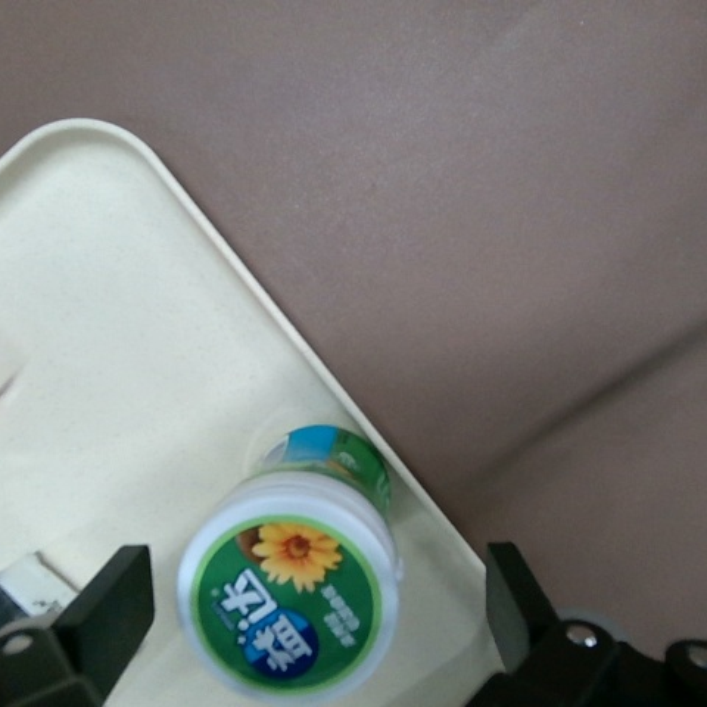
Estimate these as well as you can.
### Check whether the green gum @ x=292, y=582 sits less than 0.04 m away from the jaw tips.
yep

